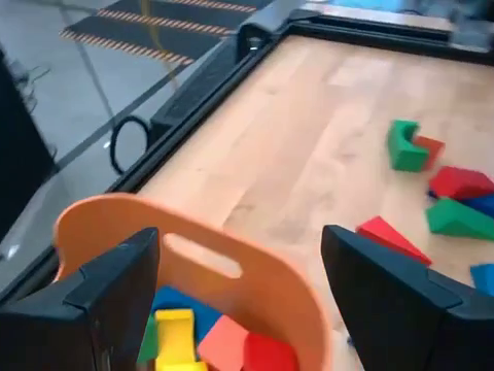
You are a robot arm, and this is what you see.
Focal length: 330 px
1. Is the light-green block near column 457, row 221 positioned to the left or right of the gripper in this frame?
Should be right.
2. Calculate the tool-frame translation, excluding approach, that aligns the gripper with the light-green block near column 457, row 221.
Shift 0.226 m to the right and 0.081 m down.
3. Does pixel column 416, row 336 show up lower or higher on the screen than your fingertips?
In the photo, pixel column 416, row 336 appears lower than the fingertips.
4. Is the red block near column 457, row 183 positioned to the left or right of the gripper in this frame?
Should be right.
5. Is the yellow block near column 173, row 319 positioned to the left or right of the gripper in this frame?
Should be left.
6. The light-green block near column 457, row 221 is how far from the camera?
Roughly 0.316 m.
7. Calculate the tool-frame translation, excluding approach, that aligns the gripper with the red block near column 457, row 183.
In the gripper frame, pointing the fingers straight at the red block near column 457, row 183 calls for a shift of 0.237 m to the right and 0.053 m down.
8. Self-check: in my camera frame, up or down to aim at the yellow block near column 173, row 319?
Down, in the camera frame.
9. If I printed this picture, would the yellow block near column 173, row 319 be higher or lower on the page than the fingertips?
The yellow block near column 173, row 319 is lower in the picture.
